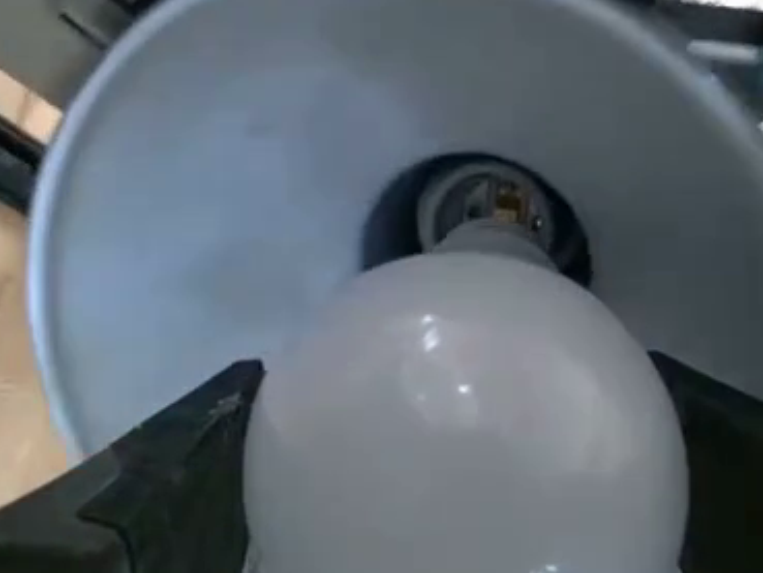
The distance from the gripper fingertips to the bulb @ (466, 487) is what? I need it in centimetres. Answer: 3.2
